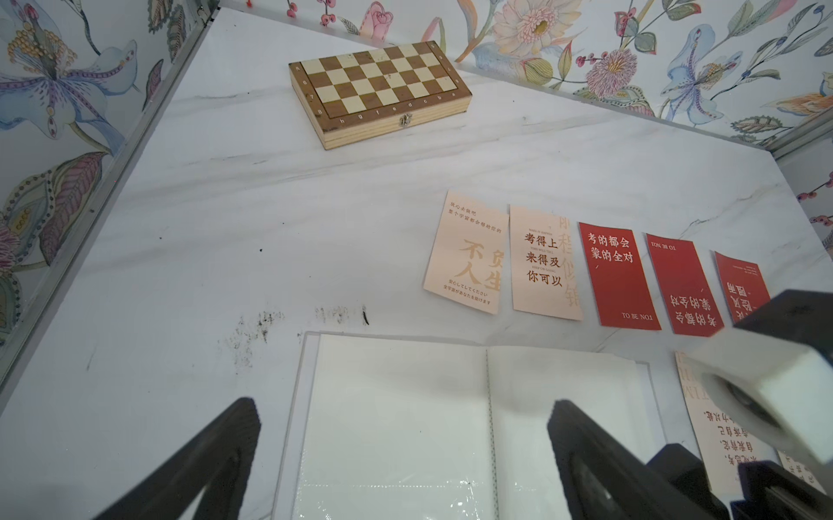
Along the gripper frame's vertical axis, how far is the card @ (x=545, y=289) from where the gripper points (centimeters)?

11.9 centimeters down

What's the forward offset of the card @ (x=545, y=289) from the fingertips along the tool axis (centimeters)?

25.2 centimeters

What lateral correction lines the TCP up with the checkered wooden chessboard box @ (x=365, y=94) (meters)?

0.063 meters left

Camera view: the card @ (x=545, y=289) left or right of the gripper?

right

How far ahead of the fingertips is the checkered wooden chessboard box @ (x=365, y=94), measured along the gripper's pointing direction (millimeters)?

384 millimeters

